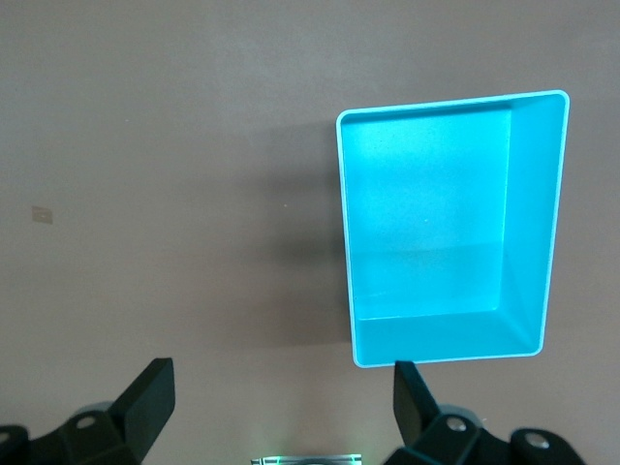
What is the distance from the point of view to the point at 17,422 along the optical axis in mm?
652

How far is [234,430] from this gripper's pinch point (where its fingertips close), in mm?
573

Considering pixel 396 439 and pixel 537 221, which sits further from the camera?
pixel 396 439

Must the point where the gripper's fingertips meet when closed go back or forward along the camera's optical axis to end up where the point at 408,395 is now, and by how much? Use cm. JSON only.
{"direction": "back", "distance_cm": 3.9}

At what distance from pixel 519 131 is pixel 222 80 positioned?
38.2 centimetres

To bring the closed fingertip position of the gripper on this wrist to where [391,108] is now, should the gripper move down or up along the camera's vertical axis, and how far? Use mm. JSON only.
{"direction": "up", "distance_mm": 192}

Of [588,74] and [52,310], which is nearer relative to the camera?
[588,74]

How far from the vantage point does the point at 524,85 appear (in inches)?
18.60

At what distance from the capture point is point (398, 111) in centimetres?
44.4

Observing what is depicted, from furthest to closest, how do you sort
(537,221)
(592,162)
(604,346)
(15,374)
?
(15,374)
(604,346)
(592,162)
(537,221)

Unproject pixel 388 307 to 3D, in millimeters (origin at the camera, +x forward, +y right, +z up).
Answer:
(567, 116, -111)

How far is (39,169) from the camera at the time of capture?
1.698 feet

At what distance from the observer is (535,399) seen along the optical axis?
615mm

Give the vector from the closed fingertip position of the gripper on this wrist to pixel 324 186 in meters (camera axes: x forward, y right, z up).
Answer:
(0.353, 0.027, 0.125)

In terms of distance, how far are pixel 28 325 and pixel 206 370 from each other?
0.291 metres

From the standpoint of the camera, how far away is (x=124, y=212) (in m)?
0.533

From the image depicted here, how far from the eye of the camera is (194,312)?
1.900ft

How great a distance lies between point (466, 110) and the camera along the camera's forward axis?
47.7cm

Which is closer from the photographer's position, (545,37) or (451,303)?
(545,37)

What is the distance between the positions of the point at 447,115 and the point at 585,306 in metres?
0.365

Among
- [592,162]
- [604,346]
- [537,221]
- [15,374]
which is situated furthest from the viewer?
[15,374]

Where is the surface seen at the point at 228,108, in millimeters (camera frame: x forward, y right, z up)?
(489, -110, 164)

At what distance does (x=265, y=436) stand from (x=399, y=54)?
0.635 metres

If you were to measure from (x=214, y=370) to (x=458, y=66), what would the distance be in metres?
0.572

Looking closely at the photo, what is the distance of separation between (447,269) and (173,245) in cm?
40.1

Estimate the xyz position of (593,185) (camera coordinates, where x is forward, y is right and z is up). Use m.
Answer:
(0.508, 0.384, 0.066)

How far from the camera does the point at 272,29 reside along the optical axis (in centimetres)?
46.0
